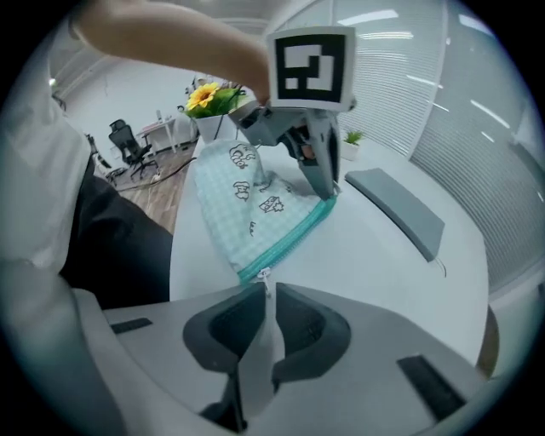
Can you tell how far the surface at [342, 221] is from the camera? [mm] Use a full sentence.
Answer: The depth of the surface at [342, 221] is 169 mm.
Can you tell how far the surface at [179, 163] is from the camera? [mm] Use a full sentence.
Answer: The depth of the surface at [179, 163] is 1765 mm.
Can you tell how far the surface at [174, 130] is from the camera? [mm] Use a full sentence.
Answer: The depth of the surface at [174, 130] is 1896 mm.
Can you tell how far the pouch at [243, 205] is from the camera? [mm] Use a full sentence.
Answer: The depth of the pouch at [243, 205] is 126 mm.
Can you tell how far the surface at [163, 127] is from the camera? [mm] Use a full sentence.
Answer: The depth of the surface at [163, 127] is 1746 mm.
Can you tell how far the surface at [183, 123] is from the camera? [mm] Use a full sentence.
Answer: The depth of the surface at [183, 123] is 1882 mm.
